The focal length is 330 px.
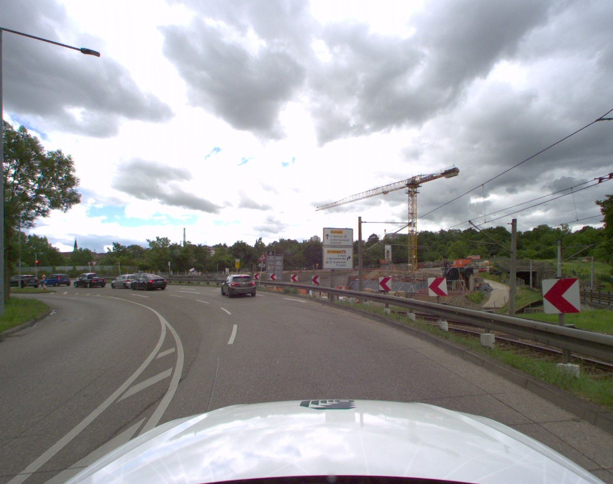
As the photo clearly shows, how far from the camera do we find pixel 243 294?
2230 centimetres

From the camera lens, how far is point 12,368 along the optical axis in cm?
615

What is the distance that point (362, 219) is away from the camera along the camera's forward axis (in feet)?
60.9

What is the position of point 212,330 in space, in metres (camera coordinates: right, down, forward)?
(-2.59, 2.47, 9.23)

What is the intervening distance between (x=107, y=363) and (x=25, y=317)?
364 inches

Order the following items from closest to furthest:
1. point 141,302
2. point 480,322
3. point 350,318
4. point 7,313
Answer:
point 480,322 → point 350,318 → point 7,313 → point 141,302

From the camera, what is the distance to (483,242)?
64.2 ft

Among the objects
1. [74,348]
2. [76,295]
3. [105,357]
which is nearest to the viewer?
[105,357]

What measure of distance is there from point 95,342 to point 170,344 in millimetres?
2235

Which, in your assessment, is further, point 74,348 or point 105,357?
point 74,348

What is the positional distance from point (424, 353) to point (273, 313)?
7958mm

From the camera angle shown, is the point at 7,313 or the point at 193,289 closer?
the point at 7,313

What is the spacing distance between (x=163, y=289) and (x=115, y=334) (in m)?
24.9

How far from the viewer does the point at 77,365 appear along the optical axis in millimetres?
6160

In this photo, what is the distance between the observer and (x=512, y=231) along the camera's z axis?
19.9 meters

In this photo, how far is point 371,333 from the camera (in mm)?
7980

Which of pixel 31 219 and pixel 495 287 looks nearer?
pixel 31 219

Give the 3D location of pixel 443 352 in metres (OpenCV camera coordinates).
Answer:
(2.52, 2.00, 5.79)

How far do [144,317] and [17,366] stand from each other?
7.03 m

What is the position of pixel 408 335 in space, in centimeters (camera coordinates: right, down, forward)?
(242, 219, 757)

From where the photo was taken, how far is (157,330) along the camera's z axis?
32.6 feet

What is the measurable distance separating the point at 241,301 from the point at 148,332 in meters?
9.85

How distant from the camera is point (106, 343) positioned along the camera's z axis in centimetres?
827
